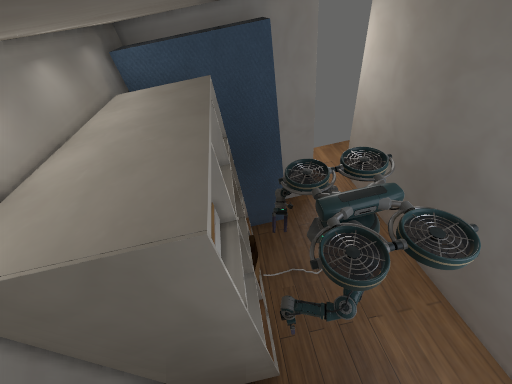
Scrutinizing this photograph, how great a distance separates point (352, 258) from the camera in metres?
0.77

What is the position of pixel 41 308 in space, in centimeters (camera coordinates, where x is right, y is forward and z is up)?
(-53.3, 52.6, -28.9)

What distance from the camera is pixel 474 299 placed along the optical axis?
1699mm

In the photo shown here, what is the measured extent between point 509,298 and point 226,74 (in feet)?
8.47

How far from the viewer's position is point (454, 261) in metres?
0.69

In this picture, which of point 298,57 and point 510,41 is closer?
point 510,41

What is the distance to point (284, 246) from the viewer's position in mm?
2650

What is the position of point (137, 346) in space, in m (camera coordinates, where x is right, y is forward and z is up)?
(-0.449, 0.803, -0.586)

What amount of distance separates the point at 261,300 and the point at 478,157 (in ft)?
6.20

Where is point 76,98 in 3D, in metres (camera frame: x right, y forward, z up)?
(-0.937, 1.105, 0.488)

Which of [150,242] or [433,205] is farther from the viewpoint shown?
[433,205]

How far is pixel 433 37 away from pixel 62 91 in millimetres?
2398

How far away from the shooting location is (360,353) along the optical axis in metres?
1.79

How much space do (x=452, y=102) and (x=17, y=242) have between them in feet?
7.77

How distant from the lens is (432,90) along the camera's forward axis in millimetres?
1661

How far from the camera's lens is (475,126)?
141.6 centimetres

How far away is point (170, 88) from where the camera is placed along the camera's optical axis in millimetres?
1362

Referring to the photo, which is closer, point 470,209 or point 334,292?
point 470,209

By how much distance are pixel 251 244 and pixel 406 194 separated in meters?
1.68

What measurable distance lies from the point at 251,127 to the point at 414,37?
1.50 metres

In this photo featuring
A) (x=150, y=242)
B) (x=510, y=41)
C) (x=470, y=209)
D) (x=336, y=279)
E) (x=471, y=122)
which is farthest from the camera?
(x=470, y=209)

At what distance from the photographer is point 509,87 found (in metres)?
1.20

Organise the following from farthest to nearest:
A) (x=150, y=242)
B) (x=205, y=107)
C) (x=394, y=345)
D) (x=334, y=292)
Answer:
(x=334, y=292) > (x=394, y=345) > (x=205, y=107) > (x=150, y=242)
